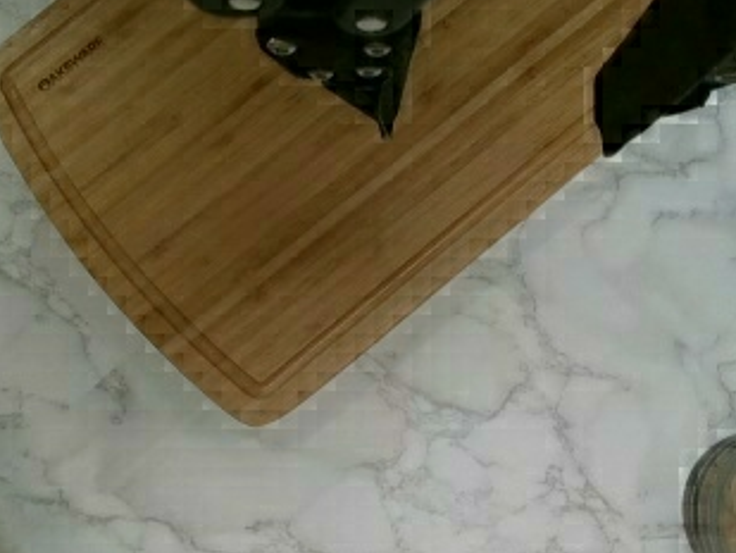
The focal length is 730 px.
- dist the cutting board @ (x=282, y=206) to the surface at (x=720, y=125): 0.278 m
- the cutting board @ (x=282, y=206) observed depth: 0.442 m
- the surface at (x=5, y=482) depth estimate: 0.445 m
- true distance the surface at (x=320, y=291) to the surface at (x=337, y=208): 0.051 m
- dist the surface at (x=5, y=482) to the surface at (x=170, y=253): 0.171 m
